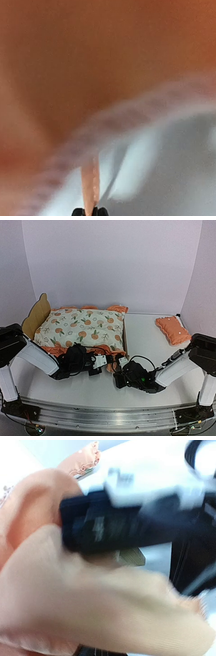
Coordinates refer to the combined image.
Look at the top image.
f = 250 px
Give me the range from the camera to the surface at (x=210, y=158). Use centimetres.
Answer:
Approx. 11.5 cm
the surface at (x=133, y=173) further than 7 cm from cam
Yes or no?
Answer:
Yes
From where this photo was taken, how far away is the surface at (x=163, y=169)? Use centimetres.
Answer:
Approx. 11.7 cm
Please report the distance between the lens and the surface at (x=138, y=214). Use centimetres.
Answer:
Approx. 11.0 cm
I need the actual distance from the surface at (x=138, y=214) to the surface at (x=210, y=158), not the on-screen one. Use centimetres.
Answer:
Approx. 4.5 cm
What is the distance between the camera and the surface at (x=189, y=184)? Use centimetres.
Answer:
Approx. 11.2 cm
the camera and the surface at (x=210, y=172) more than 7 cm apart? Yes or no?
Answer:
Yes
